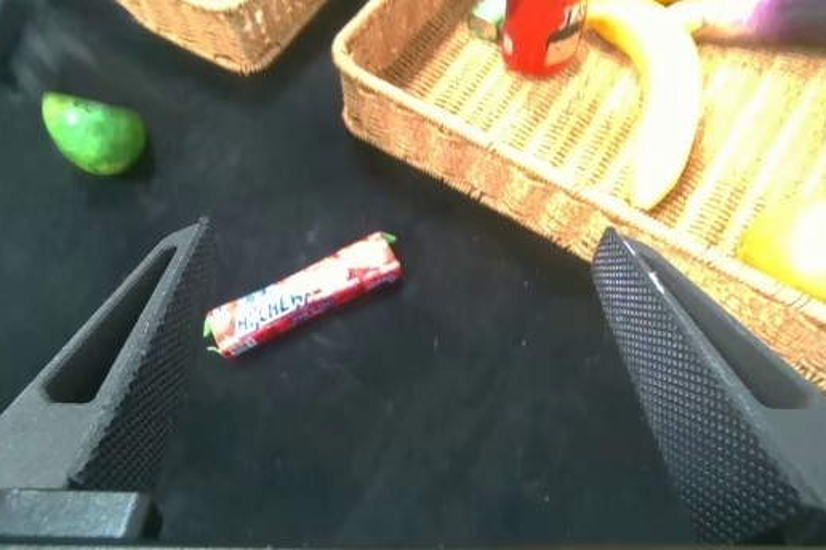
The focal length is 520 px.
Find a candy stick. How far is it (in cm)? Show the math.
Pixel: (303, 294)
Endpoints: (214, 337), (393, 252)
Span in pixels = √((393 - 214)² + (337 - 252)²) = 198 px
Physical span ≈ 12.6 cm
Distance = focal length · physical span / span in pixels = 520 · 12.6 / 198 = 33.1 cm
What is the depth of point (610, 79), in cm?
39.6
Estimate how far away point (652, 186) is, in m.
0.32
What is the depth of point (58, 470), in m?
0.07
